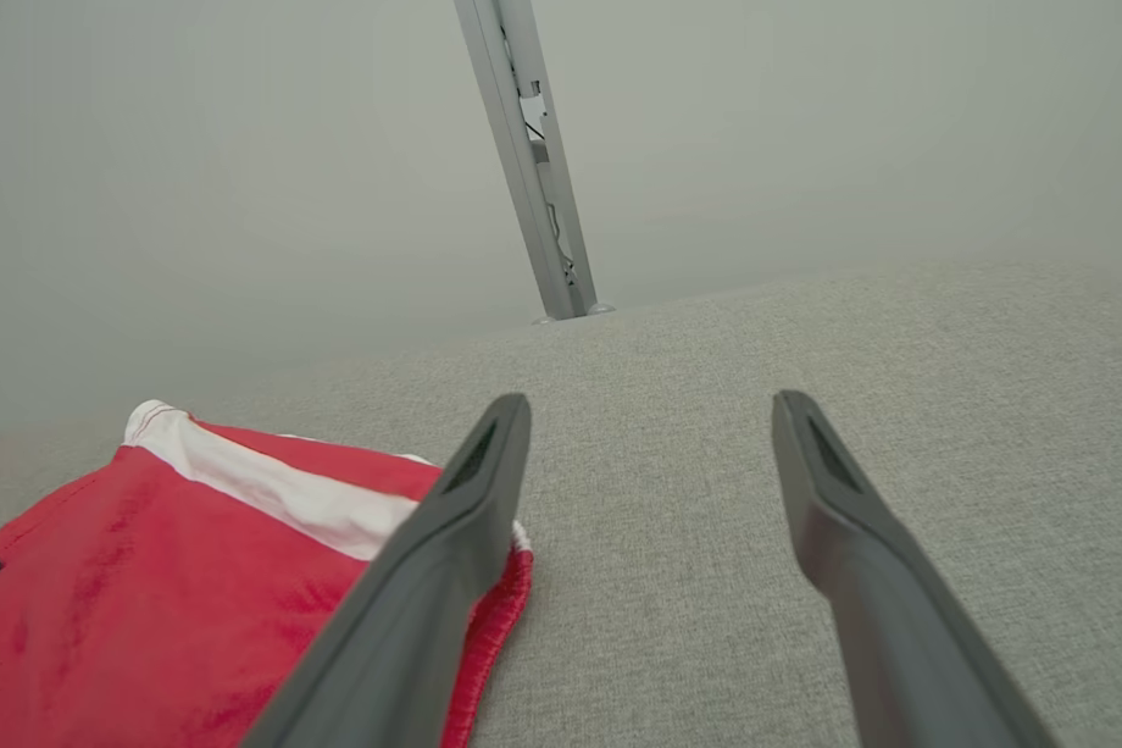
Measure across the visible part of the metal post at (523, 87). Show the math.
True size ≈ 6.7 cm
Edges: (483, 98), (547, 81)
Apparent size = √((547 − 483)² + (98 − 81)²) = 66 px
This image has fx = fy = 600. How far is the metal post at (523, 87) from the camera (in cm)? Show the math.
Depth = focal length × true size ÷ apparent size = 600 × 6.7 ÷ 66 = 60.9 cm
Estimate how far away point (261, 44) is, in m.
0.57
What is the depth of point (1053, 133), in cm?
65.2
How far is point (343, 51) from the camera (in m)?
0.58
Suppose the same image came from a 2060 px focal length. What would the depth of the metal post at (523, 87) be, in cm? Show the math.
Depth = focal length × true size ÷ apparent size = 2060 × 6.7 ÷ 66 = 209.1 cm
